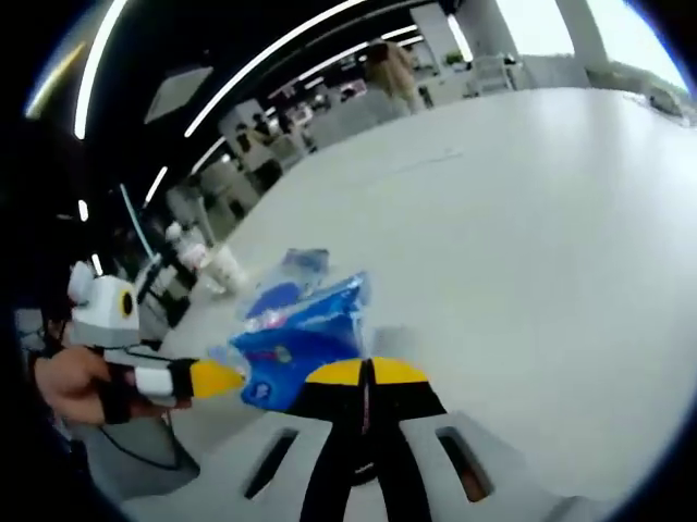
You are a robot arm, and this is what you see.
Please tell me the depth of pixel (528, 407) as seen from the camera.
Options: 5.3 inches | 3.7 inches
3.7 inches
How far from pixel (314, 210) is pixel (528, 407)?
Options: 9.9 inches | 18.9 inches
18.9 inches
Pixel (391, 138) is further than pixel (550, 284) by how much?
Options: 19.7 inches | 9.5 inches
19.7 inches
